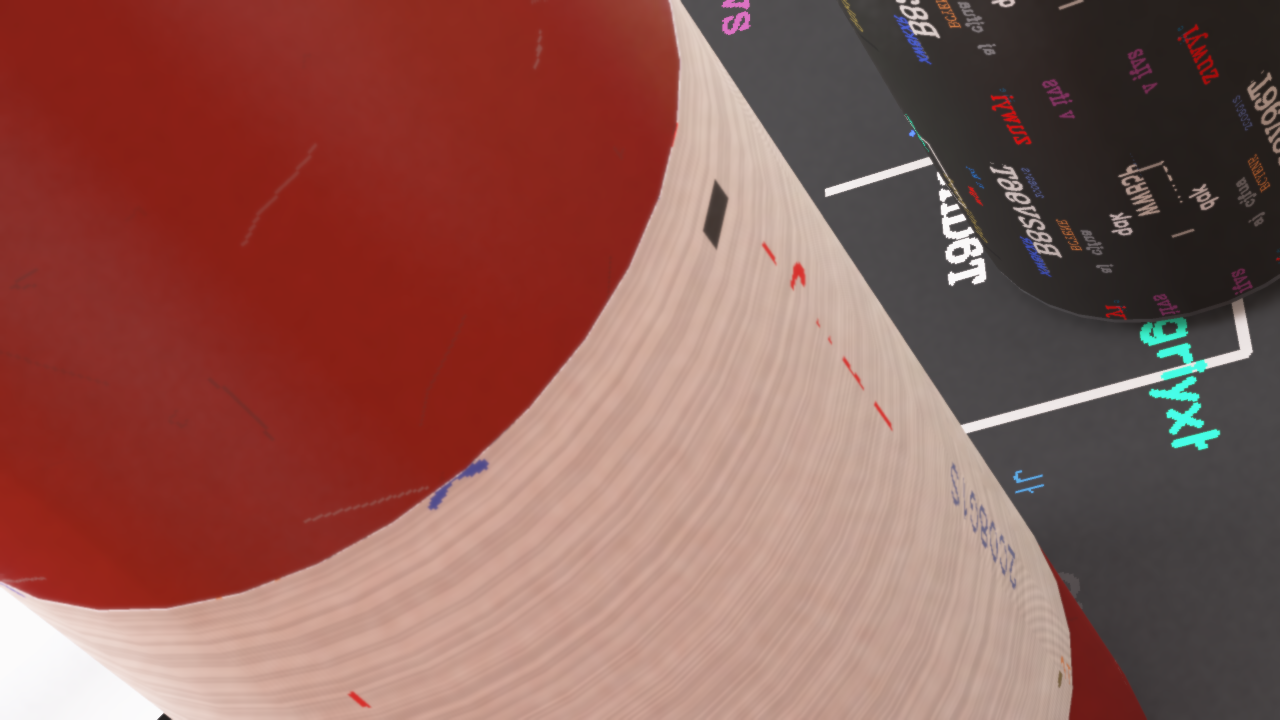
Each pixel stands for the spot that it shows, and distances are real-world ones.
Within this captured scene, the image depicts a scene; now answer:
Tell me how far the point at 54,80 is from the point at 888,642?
125mm

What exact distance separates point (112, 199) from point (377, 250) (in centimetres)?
2.4

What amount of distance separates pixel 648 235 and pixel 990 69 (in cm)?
12.6

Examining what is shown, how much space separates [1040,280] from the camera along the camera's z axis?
15.35 inches

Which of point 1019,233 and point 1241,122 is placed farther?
point 1019,233

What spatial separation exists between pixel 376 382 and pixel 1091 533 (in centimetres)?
18.7

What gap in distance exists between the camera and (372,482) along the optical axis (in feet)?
0.719

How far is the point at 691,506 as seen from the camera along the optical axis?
0.797 ft

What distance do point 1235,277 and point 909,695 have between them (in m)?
0.123

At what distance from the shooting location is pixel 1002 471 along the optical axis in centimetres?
38.9

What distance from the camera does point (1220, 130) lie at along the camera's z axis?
35.5cm

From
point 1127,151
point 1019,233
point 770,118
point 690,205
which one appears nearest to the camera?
point 690,205

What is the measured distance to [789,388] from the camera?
25.2 centimetres

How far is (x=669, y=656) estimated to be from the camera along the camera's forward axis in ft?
0.823

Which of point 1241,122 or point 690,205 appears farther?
point 1241,122

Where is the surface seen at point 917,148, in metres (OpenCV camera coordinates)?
(0.046, -0.035, 0.431)

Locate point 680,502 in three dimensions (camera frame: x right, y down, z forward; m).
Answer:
(0.004, 0.013, 0.242)

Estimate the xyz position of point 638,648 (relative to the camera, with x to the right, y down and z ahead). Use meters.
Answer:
(0.000, 0.027, 0.248)

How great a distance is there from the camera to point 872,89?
443 mm

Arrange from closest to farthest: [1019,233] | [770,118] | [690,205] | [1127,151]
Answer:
1. [690,205]
2. [1127,151]
3. [1019,233]
4. [770,118]

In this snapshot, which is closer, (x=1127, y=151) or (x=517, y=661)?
(x=517, y=661)

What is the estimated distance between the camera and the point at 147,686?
251mm

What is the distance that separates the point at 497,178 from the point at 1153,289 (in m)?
0.189
